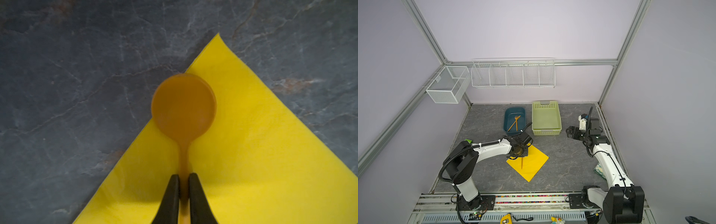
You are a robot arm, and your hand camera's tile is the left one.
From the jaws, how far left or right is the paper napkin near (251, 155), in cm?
5.6 centimetres right
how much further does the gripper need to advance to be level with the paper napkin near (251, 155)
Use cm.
1.2 centimetres
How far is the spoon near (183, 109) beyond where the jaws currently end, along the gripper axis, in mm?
10 millimetres
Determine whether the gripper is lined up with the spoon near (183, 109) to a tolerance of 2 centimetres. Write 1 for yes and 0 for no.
0
